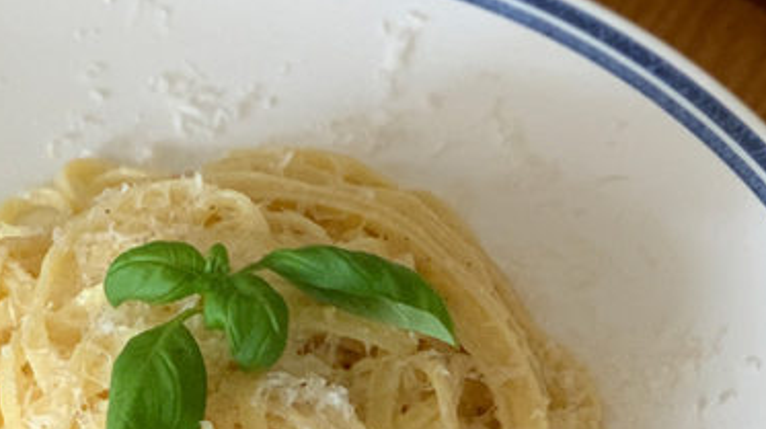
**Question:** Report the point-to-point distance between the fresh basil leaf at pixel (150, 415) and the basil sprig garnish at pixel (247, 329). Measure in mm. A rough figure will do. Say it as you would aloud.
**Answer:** twenty-five millimetres

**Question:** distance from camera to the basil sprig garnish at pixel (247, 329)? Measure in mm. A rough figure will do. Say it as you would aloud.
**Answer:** five hundred seventy-five millimetres

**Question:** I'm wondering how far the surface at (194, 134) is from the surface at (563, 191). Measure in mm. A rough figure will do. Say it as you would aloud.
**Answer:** seventy-eight millimetres

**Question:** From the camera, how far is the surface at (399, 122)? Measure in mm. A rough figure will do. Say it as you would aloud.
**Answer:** six hundred fifty-nine millimetres

